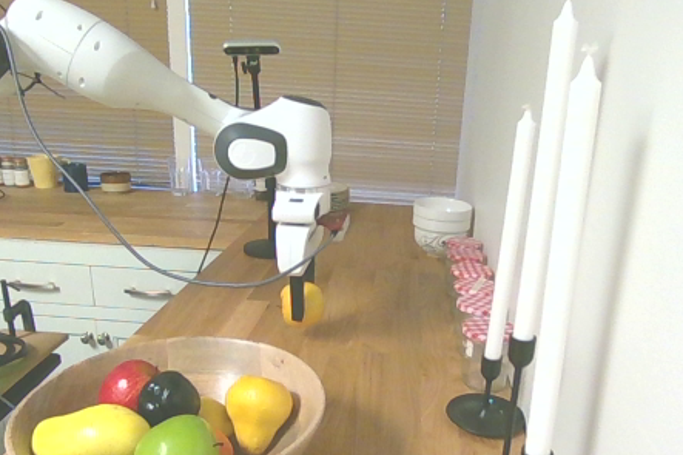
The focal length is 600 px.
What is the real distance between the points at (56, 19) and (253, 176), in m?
0.328
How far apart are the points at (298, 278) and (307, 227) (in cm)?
10.1
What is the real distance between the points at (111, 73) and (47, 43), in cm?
8.6
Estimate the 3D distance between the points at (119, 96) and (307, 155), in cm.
27.9
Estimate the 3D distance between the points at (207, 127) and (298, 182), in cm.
20.1
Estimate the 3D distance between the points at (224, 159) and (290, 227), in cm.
13.9
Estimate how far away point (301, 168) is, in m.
0.909
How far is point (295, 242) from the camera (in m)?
0.891
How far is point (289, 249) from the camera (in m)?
0.893
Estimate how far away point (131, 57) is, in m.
0.847
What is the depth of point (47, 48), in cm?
81.3
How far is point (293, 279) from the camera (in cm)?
96.0
